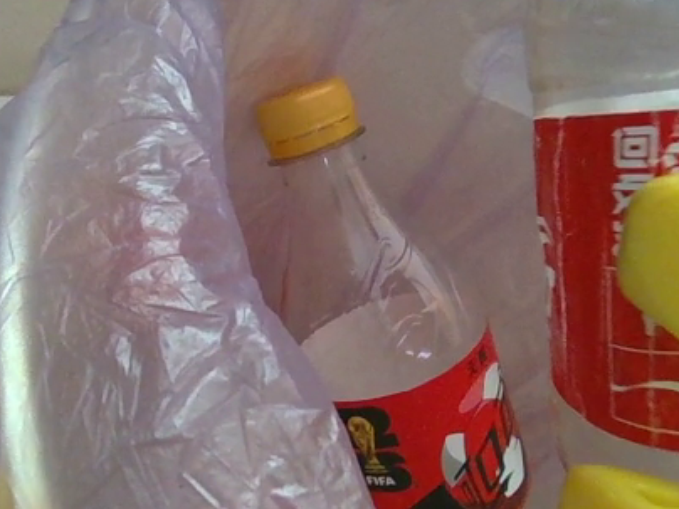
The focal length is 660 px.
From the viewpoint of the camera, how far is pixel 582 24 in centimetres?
11.4

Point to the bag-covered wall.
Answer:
[136, 409]

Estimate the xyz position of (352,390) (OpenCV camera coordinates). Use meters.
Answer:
(0.004, 0.043, 0.211)

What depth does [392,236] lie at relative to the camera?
0.711 feet

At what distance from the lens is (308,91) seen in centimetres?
20.2

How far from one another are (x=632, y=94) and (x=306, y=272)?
0.129 metres

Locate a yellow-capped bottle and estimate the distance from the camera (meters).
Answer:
[405,358], 0.210 meters

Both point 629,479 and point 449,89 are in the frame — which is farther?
point 449,89

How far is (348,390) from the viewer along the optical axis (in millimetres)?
211

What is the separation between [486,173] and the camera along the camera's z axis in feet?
0.868

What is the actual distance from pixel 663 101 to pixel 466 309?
127mm

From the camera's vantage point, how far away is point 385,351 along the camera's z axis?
0.691 feet

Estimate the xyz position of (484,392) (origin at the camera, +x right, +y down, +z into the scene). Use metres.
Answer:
(0.046, 0.044, 0.217)

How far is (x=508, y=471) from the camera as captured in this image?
22.4 centimetres

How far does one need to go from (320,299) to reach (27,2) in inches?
13.78

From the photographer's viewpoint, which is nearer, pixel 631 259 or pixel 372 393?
pixel 631 259

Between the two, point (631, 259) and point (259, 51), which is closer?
point (631, 259)

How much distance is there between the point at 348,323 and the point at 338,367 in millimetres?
15

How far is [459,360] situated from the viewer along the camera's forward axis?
0.213 metres
